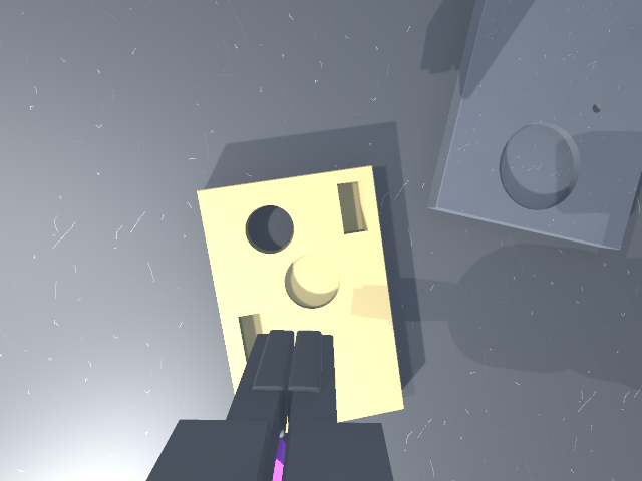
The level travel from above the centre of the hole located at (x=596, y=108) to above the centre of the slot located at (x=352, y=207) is 15.3 cm.
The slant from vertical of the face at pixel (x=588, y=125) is 90 degrees.
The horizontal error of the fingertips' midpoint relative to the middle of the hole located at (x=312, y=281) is 1.9 cm.
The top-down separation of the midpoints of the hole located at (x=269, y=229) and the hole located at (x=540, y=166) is 15.8 cm.
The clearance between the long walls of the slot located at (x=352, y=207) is 1.3 cm.
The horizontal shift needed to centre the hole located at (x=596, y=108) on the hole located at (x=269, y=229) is 19.9 cm.
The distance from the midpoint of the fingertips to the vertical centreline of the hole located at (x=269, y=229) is 4.5 cm.
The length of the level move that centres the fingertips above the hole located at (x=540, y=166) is 16.3 cm.
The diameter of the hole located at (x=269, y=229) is 2.6 cm.
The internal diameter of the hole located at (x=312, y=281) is 3.1 cm.
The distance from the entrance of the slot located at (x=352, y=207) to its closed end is 1.3 cm.
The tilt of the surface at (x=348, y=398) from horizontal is 0 degrees.
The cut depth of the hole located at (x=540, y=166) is 0.5 cm.
